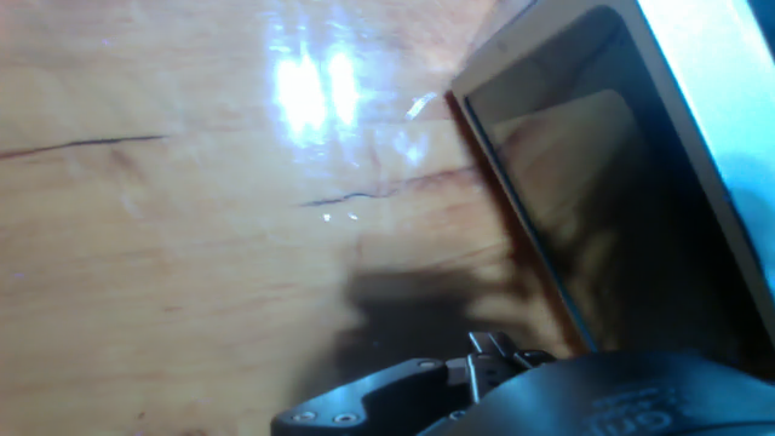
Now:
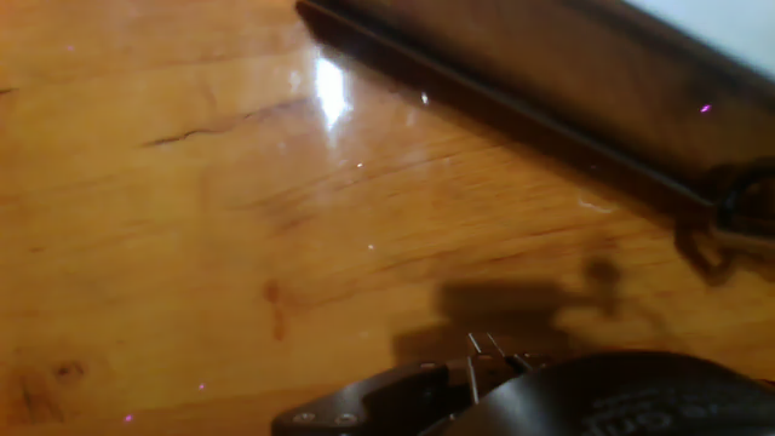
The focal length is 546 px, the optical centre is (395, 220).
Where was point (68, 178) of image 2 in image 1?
[215, 234]
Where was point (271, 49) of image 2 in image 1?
[442, 116]
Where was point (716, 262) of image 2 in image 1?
out of view
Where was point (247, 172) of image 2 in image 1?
[403, 240]
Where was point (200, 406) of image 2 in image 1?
out of view
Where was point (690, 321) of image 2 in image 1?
out of view
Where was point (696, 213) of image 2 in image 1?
out of view
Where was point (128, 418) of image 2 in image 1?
out of view
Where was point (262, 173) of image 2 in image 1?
[418, 242]
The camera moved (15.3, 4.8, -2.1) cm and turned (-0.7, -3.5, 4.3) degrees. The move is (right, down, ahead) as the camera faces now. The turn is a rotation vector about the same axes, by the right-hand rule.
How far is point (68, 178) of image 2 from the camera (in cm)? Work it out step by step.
Same point in image 1: (215, 234)
Lens distortion: small
Corrected for the turn = (215, 234) rotated by (0.7, 3.5, -4.3) degrees = (253, 239)
Parallax in x = 253 - 68 = 185 px
Pixels from centre = 253 - 395 = -142 px
Depth = (focal length * move right - pixels from centre * move ahead) / parallax = (546 * 15.3 - (-142) * (-2.1)) / 185 = (8353.8 - 298.2) / 185 = 8055.6 / 185 = 43.5 cm
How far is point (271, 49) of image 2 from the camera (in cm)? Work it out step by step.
Same point in image 1: (442, 116)
Lens distortion: small
Corrected for the turn = (442, 116) rotated by (0.7, 3.5, -4.3) degrees = (468, 104)
Parallax in x = 468 - 271 = 197 px
Pixels from centre = 468 - 395 = 73 px
Depth = (focal length * move right - pixels from centre * move ahead) / parallax = (546 * 15.3 - 73 * (-2.1)) / 197 = (8353.8 - (-153.3)) / 197 = 8507.1 / 197 = 43.2 cm
